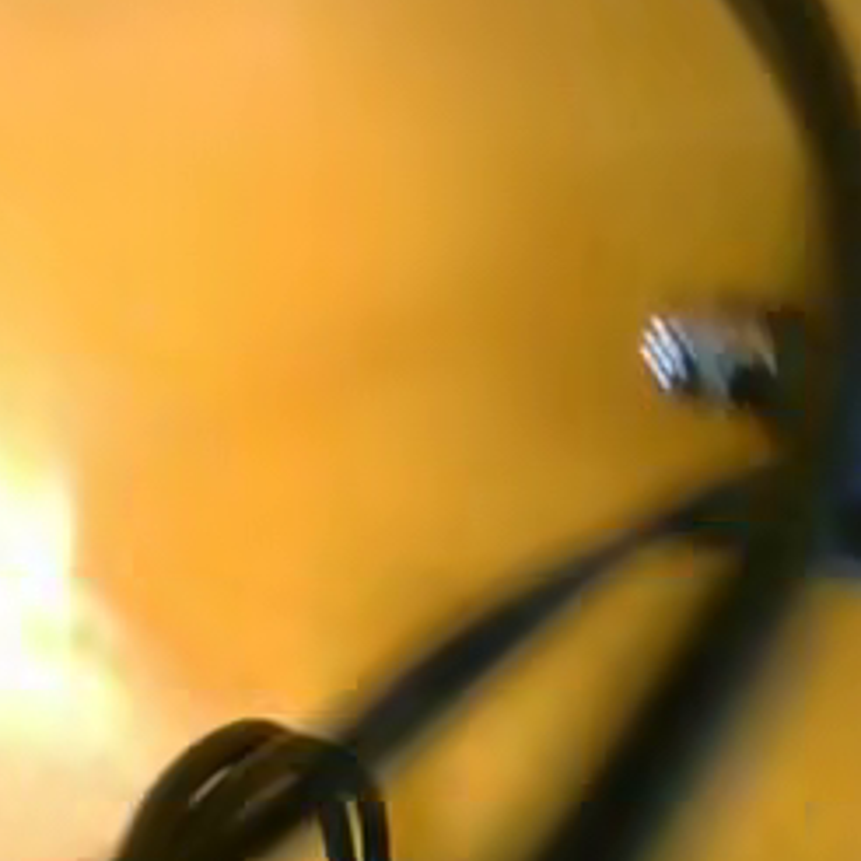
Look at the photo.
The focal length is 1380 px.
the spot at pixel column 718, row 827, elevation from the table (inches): 0.0
